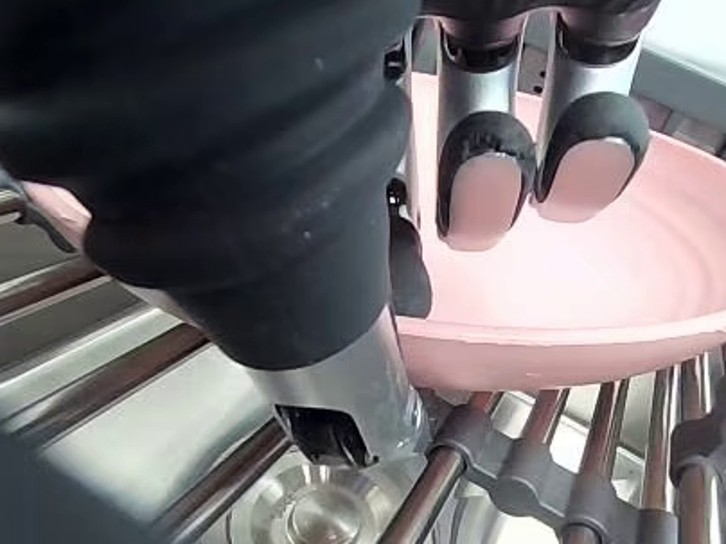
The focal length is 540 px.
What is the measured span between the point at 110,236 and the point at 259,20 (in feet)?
0.08

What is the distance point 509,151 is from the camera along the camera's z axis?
0.11m

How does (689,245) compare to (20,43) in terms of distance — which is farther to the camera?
(689,245)

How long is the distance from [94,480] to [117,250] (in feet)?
0.37

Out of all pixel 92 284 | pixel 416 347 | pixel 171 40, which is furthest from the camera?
pixel 92 284

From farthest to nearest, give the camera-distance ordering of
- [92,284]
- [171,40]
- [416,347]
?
[92,284]
[416,347]
[171,40]

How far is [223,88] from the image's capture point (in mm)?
48

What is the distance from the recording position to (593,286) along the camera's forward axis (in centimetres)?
18.3

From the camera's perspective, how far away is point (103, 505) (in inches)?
2.03

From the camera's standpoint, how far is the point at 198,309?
62mm

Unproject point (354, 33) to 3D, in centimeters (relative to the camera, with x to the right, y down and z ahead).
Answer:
(-0.1, -2.2, 5.4)

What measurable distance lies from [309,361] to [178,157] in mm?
28

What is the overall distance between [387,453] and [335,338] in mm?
32

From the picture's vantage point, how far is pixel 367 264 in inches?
2.50

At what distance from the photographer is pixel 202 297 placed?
5.9 centimetres

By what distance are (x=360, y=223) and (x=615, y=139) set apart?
0.247ft

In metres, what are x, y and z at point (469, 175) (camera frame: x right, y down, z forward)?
(0.022, -0.019, 0.115)

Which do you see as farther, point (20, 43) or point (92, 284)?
point (92, 284)

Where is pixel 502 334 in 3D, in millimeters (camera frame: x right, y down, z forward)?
(22, 10, 86)

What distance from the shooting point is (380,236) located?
0.06m

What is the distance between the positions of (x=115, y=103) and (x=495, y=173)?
8.2 cm

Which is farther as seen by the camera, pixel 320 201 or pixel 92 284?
pixel 92 284

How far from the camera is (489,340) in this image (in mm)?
85
